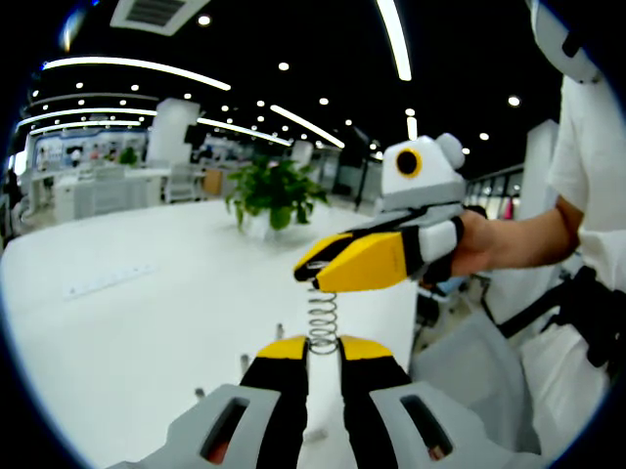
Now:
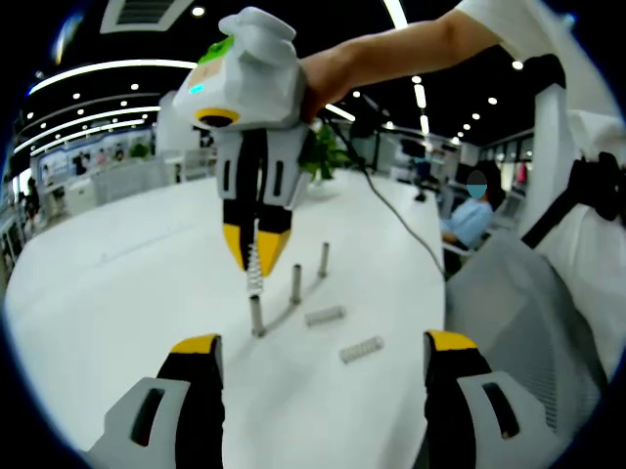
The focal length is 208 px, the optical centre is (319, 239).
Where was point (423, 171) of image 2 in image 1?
hidden
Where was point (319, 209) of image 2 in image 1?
[290, 258]
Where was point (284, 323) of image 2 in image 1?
hidden
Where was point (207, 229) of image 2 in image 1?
[172, 276]
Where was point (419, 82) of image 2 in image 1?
[412, 115]
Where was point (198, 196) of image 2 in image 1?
[170, 228]
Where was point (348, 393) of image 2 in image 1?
out of view
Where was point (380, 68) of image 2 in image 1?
moved
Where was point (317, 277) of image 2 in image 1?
hidden
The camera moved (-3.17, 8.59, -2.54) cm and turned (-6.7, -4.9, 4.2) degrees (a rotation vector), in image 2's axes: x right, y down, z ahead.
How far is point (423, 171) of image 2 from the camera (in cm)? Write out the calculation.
Match in image 1: hidden, so can't triangulate
Depth ≈ 381.2 cm
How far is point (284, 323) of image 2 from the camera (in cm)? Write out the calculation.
Match in image 1: hidden, so can't triangulate
Depth ≈ 23.8 cm
